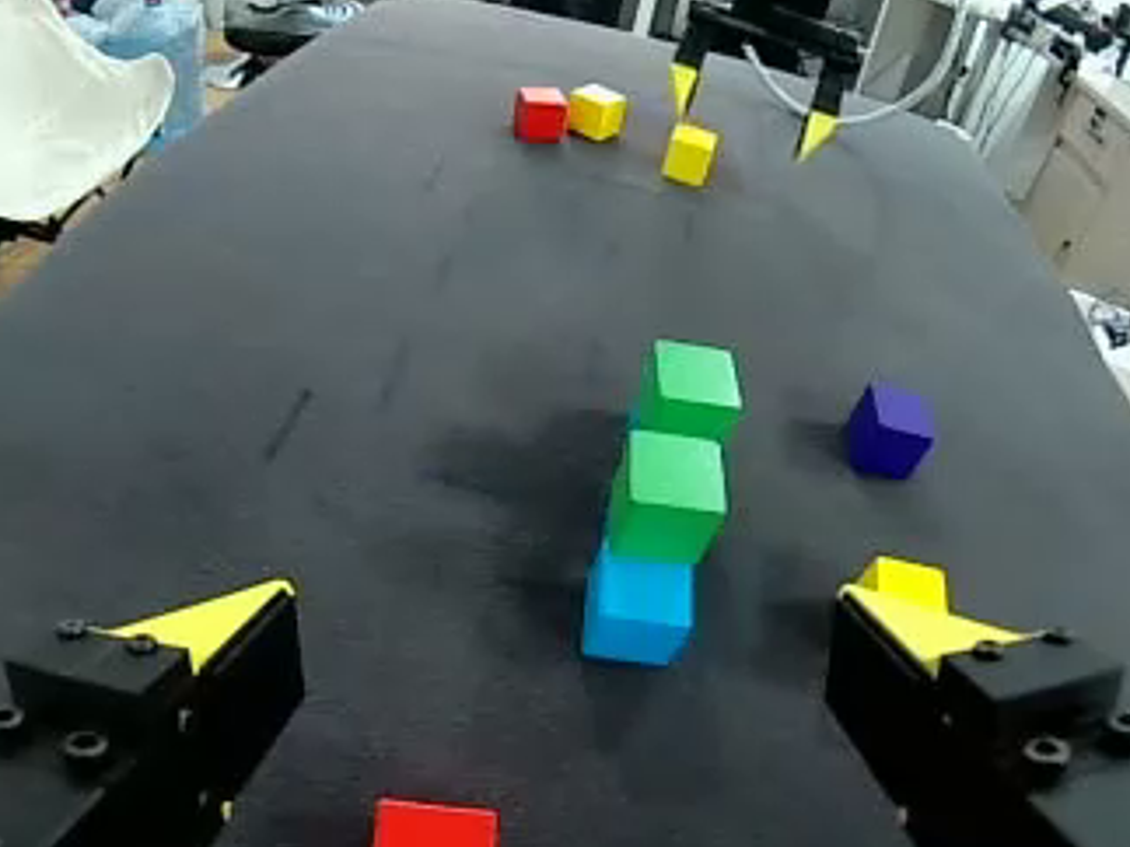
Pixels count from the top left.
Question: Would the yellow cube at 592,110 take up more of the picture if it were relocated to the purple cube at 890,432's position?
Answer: Yes

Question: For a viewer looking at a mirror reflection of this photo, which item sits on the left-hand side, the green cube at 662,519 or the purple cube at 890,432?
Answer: The purple cube

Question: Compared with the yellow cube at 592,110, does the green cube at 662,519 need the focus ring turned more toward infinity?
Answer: No

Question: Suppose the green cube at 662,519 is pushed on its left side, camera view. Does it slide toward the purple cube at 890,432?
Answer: Yes

